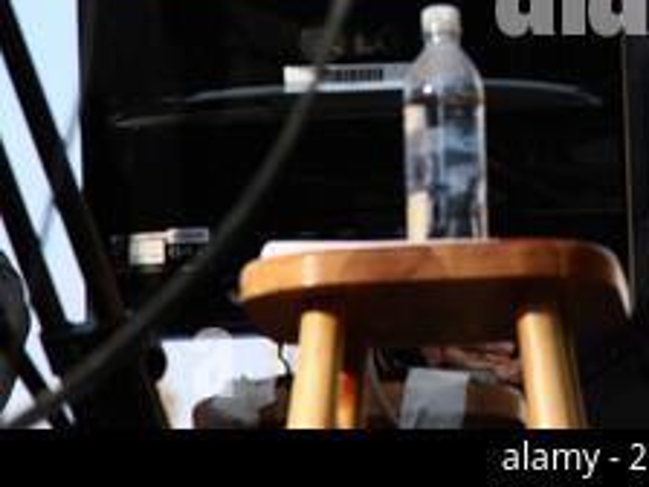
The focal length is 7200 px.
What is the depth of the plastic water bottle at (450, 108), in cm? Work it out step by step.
Edge pixels: (441, 4), (447, 240)
Real size ≈ 27.9 cm
Size in the image = √((447 − 441)² + (240 − 4)²) = 236 px
Distance from the camera = focal length × real size ÷ size in the image = 7200 × 27.9 ÷ 236 = 851.2 cm
